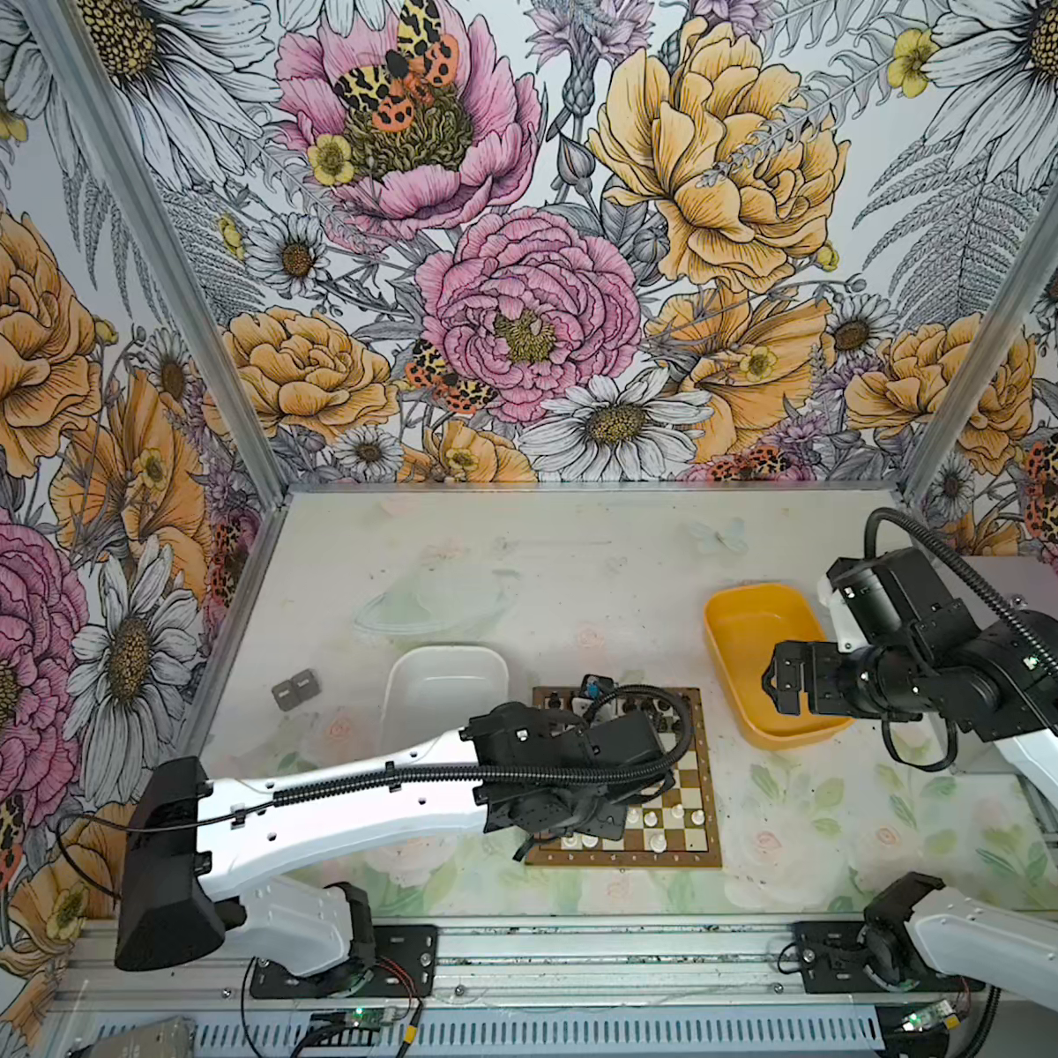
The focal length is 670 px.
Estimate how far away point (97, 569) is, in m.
0.81
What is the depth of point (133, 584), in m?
0.88
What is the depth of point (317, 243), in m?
0.94
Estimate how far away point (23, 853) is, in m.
0.70
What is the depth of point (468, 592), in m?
1.10
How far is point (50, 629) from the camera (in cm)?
73.6
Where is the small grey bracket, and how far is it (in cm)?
(304, 685), 96.0 cm
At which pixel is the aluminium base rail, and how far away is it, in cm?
(485, 963), 76.6 cm
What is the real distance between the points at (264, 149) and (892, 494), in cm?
115.7
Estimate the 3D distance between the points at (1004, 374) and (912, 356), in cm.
13.4
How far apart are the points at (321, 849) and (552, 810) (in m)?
0.16
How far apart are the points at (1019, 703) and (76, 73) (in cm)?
110.6
